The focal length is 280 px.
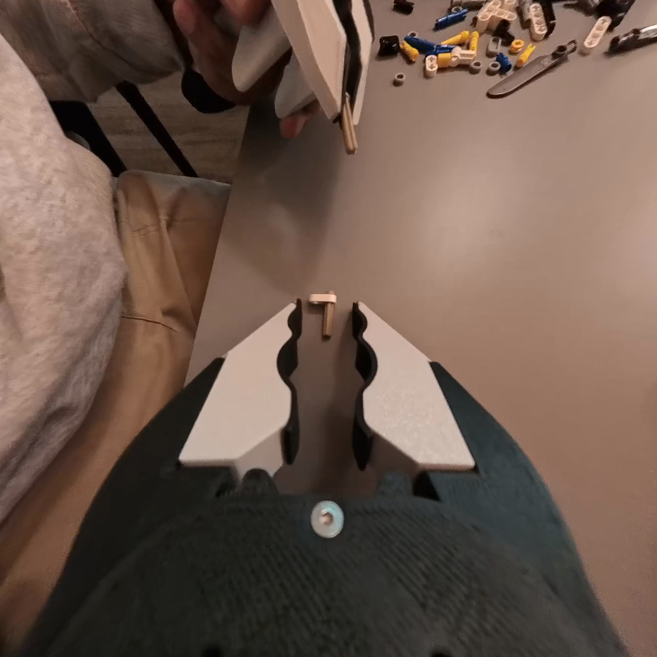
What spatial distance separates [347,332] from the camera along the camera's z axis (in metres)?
0.154

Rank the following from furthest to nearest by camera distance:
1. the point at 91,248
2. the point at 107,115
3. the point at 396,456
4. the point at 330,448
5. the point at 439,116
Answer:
the point at 107,115
the point at 439,116
the point at 91,248
the point at 330,448
the point at 396,456

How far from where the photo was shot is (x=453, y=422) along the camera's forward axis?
72 millimetres

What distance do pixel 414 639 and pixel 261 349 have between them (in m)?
0.078

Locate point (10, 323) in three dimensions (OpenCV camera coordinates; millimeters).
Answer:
(-157, -3, 135)

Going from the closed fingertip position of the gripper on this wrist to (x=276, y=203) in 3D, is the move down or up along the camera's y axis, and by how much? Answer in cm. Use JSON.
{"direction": "up", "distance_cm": 6.9}

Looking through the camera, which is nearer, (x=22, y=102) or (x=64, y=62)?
(x=22, y=102)

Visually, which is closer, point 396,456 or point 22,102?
point 396,456

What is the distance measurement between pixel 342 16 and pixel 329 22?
1.06 inches

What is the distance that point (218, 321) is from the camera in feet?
0.537

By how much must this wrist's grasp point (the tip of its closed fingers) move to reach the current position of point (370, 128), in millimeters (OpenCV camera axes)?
(29, -125, 40)

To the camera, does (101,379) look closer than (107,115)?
Yes

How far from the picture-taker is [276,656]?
0.036 meters

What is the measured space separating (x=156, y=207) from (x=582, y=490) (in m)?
0.334

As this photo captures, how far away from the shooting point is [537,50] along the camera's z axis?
0.639 ft

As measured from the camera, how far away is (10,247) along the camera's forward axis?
0.134 metres

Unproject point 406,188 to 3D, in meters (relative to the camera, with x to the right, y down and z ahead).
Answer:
(0.050, -0.090, 0.176)

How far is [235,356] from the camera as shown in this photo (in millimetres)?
95

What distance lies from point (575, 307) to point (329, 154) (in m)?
0.175

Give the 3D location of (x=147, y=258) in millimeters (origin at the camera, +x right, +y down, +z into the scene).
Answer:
(-146, -57, 223)

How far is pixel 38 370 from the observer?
144mm

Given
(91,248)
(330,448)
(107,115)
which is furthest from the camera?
(107,115)

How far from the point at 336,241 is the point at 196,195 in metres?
0.160

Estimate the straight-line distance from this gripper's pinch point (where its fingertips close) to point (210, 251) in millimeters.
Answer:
137

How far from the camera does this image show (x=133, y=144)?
1.202 metres

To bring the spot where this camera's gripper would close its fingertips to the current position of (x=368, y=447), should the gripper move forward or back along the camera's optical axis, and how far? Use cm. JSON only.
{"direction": "back", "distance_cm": 7.9}

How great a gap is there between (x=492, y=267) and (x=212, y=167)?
1.283 m
